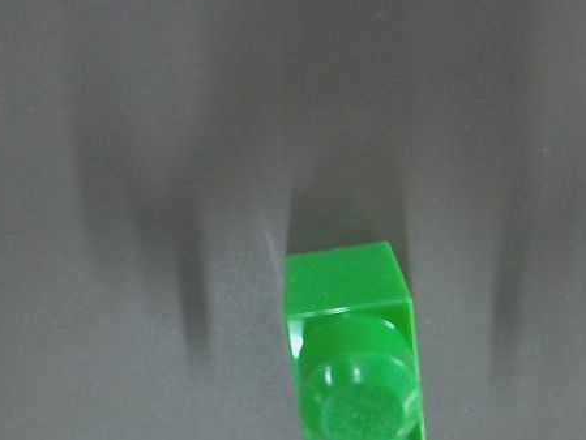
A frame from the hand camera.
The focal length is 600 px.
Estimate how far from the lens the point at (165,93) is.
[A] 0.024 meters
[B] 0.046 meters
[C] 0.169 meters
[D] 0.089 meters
C
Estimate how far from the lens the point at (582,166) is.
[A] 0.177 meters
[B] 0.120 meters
A
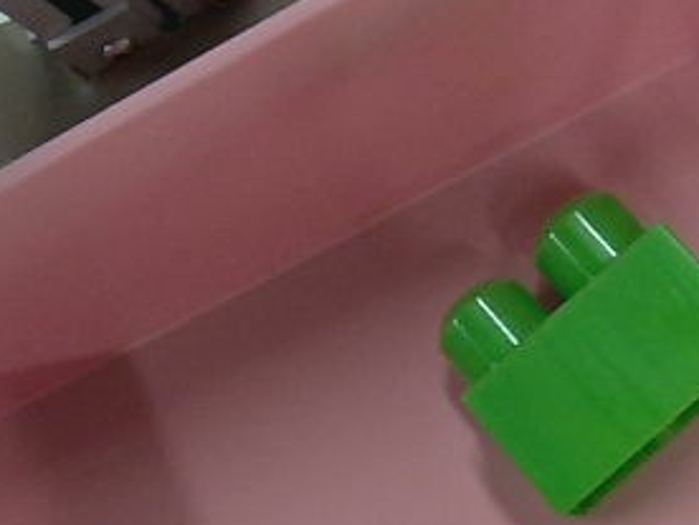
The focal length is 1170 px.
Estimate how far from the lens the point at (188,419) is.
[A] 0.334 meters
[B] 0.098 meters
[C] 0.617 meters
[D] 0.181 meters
A
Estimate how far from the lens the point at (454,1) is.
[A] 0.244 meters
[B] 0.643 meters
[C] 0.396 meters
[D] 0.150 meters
A
